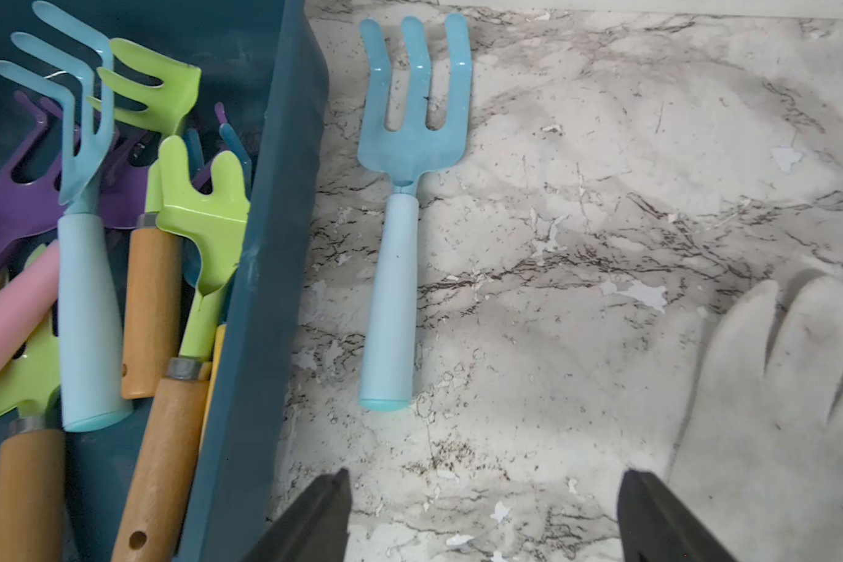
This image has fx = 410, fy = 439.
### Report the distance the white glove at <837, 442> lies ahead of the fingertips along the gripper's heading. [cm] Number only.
6.6

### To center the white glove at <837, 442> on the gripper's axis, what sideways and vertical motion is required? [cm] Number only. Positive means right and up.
15.6, -5.5

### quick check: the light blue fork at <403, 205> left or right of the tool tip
left

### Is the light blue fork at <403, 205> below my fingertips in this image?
no

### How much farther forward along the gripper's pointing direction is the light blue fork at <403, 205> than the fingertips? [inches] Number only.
5.7

